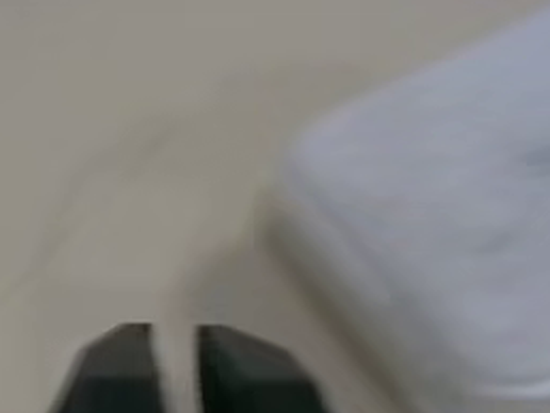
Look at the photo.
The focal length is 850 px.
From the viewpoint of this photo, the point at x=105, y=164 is 248 mm away.
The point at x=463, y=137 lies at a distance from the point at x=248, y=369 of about 122 mm.
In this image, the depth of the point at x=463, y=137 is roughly 191 mm.
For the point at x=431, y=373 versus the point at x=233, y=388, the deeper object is the point at x=431, y=373.
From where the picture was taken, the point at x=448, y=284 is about 169 mm away.
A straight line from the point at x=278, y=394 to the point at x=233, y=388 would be 4 mm long.
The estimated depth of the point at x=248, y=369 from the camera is 79 mm.
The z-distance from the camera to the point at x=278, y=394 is 76 mm.
